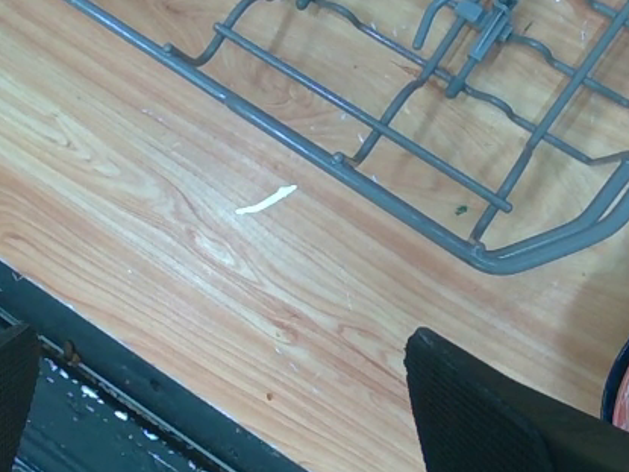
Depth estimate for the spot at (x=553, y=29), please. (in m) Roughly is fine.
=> 0.31m
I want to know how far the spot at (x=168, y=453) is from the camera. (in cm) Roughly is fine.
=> 35cm
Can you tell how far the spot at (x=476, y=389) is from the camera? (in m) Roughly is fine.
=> 0.11m
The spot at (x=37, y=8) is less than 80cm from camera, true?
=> yes
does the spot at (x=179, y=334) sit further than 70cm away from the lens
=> no
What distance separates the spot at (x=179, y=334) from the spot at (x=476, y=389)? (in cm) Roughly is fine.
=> 26cm
